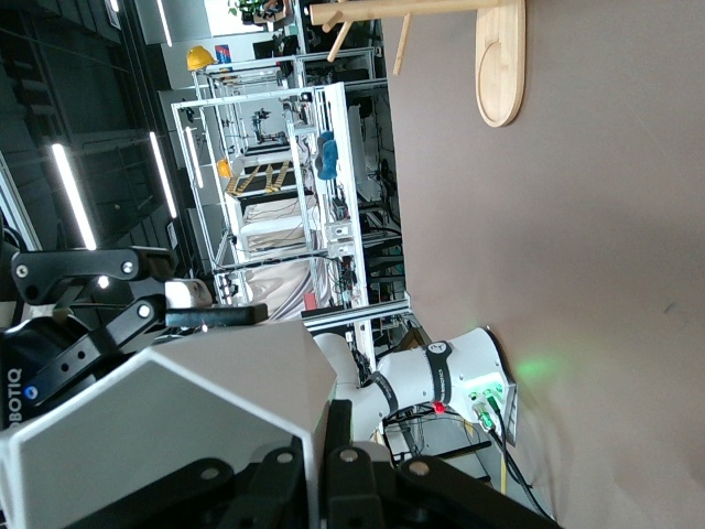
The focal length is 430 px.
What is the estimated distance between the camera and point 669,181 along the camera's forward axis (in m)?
0.42

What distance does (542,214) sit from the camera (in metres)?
0.66

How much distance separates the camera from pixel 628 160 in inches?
18.54

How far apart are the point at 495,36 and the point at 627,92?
293 mm

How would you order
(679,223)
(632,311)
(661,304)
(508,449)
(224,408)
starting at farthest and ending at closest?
(508,449)
(632,311)
(661,304)
(679,223)
(224,408)

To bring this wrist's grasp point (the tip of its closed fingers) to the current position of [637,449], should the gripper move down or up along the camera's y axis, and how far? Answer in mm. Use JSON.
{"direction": "down", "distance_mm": 172}

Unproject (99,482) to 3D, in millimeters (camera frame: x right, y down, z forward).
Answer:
(-82, 69, 135)

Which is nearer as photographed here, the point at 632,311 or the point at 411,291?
the point at 632,311

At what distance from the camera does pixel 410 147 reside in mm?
1276

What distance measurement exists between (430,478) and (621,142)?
504 millimetres

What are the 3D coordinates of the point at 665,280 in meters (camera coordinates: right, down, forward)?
(0.330, 0.015, 0.448)

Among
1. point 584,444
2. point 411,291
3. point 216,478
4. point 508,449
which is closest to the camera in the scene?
point 216,478

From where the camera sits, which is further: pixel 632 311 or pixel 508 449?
pixel 508 449

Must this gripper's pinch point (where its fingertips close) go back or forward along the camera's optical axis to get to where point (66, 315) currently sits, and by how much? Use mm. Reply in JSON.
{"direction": "forward", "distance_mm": 56}

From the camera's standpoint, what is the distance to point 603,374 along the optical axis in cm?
57.5

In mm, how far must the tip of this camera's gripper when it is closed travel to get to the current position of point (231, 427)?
38

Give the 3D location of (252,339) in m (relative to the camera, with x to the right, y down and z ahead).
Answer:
(-0.036, 0.026, 0.152)

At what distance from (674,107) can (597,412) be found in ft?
1.35

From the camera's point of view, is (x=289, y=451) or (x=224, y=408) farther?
(x=224, y=408)

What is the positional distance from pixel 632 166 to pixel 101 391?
533 millimetres

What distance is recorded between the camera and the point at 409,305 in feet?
5.42

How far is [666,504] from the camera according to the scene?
0.50 metres

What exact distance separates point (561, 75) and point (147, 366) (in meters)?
0.61

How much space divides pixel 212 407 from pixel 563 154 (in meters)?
0.58

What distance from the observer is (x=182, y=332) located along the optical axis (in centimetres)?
21.1

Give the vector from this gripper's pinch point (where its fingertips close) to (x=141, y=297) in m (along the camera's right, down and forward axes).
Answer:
(-0.094, -0.045, 0.045)

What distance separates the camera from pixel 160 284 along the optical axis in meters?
0.21
